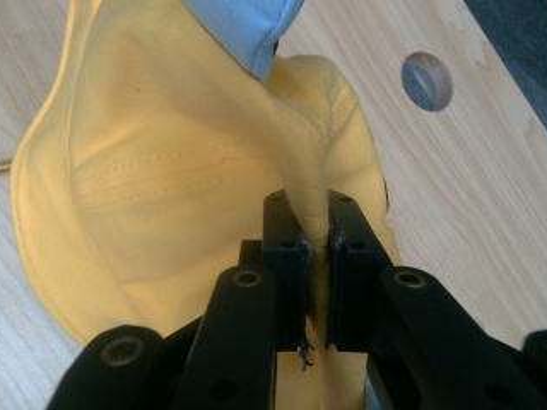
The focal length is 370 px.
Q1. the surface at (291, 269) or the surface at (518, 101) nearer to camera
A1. The surface at (291, 269)

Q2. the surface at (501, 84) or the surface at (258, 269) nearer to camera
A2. The surface at (258, 269)

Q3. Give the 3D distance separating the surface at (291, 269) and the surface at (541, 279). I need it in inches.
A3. 12.2 inches

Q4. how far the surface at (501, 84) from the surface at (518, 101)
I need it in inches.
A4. 0.9 inches

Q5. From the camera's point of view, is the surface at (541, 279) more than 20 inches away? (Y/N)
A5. N

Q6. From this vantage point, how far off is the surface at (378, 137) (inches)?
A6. 10.6 inches

